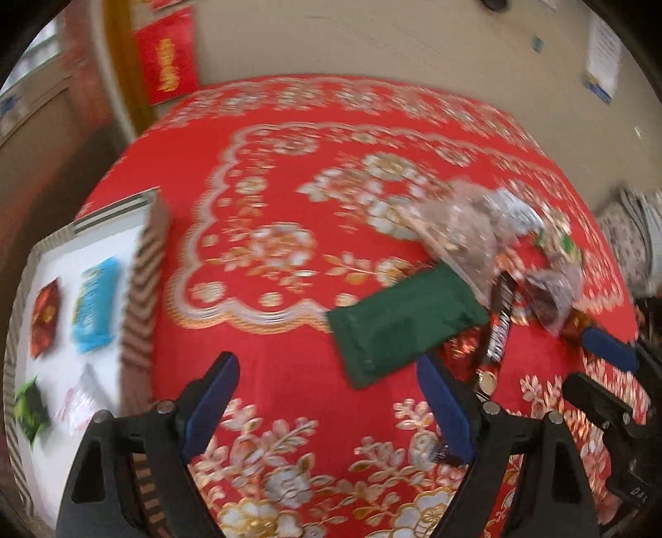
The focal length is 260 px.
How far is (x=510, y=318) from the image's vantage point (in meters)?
0.153

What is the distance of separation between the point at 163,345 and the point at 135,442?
10.7 cm

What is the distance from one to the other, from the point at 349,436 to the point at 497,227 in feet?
0.642

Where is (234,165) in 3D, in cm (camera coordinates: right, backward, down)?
(-10.0, -23.9, -12.8)

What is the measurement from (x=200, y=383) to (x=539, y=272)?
0.241m

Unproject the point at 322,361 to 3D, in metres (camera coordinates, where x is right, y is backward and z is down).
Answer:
(-0.002, -0.147, 0.046)

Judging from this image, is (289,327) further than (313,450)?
Yes

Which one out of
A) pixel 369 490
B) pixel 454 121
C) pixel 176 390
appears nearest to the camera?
pixel 369 490

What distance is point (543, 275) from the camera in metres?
0.149

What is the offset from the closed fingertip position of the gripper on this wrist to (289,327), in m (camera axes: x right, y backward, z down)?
(-0.023, -0.026, -0.008)

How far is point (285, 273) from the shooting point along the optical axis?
17.5cm

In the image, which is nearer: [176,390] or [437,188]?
[176,390]

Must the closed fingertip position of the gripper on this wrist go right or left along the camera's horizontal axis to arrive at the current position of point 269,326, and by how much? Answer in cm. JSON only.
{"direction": "left", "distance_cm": 3.6}

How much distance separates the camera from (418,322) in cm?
14.3

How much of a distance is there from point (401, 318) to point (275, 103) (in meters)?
0.390

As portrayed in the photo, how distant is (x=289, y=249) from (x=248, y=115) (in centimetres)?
27.7

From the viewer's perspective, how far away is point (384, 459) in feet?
0.390

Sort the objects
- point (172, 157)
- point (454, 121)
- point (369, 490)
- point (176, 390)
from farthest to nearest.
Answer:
point (454, 121)
point (172, 157)
point (176, 390)
point (369, 490)

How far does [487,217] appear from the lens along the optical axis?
0.573ft

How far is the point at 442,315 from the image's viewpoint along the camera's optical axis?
14.2cm

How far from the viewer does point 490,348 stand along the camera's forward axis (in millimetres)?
140

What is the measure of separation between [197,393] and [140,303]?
9.9cm

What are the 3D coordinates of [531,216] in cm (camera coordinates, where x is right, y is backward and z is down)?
(21.1, -19.3, -7.1)

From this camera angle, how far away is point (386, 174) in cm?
23.7

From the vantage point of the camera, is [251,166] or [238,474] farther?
[251,166]

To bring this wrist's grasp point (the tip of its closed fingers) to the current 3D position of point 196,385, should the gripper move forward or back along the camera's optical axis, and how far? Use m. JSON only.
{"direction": "back", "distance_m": 0.049}

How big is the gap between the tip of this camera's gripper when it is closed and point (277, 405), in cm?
4.5
